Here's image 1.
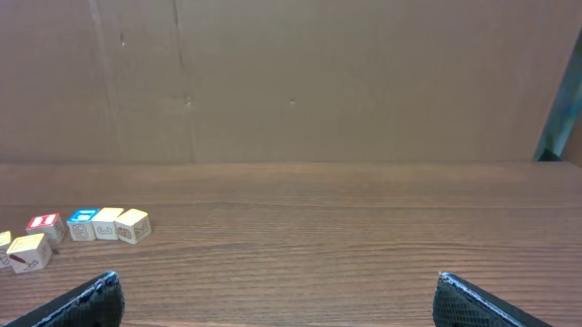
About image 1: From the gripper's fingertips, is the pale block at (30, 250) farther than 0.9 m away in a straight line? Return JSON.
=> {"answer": false}
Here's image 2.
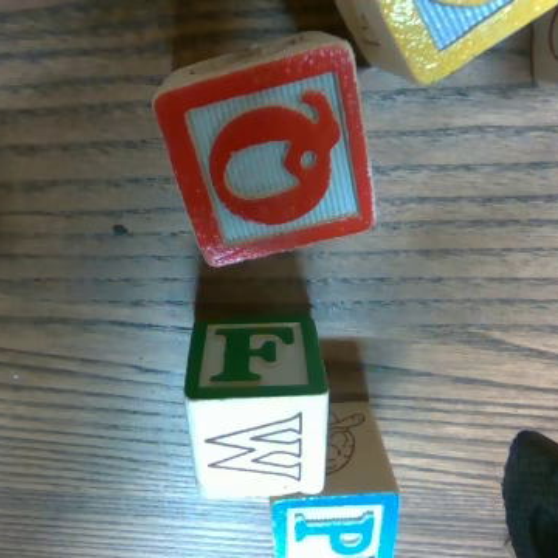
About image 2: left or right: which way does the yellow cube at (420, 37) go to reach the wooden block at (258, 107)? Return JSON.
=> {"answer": "left"}
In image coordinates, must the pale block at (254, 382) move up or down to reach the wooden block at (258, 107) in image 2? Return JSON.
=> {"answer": "up"}
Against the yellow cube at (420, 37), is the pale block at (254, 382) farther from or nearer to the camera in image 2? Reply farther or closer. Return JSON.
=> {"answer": "farther"}
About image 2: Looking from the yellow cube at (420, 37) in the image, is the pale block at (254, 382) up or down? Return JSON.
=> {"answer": "down"}
